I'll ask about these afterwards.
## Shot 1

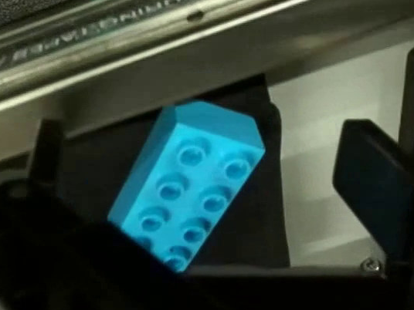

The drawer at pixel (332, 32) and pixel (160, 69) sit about 4.4 cm from each other.
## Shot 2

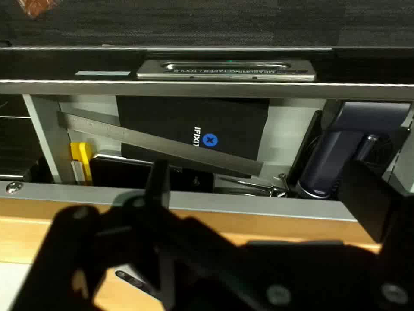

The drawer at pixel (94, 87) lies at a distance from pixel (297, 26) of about 88.9 cm.
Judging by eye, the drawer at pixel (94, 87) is 37.6 cm from the camera.
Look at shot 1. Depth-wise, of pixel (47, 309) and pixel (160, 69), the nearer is pixel (47, 309).
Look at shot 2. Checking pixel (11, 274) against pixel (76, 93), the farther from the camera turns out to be pixel (11, 274).
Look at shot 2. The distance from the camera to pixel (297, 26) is 106.7 cm.
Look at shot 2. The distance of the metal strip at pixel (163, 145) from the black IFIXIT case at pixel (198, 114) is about 7.8 cm.
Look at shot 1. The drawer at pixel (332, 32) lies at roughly 15.0 cm from the camera.
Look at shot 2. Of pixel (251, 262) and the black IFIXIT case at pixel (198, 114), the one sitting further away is the black IFIXIT case at pixel (198, 114).
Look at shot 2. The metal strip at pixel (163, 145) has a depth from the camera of 46.4 cm.
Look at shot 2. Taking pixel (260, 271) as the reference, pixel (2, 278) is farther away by 39.5 cm.
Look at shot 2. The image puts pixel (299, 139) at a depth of 46.8 cm.
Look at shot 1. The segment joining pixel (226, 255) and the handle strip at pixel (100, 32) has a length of 14.4 cm.
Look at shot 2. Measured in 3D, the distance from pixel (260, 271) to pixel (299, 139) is 41.7 cm.
